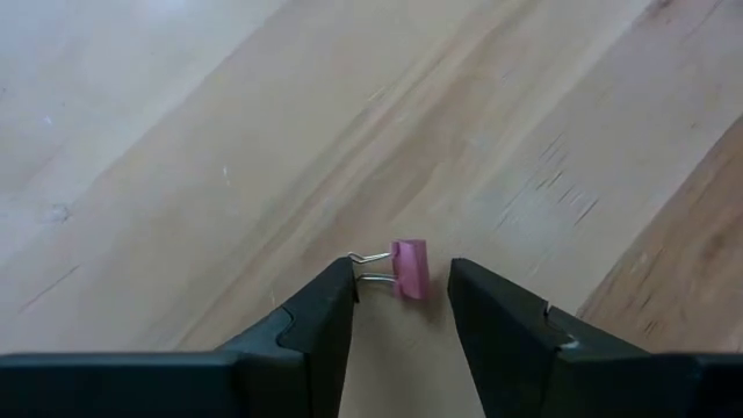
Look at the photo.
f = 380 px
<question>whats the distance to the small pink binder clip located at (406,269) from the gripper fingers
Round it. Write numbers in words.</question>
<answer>One centimetre</answer>
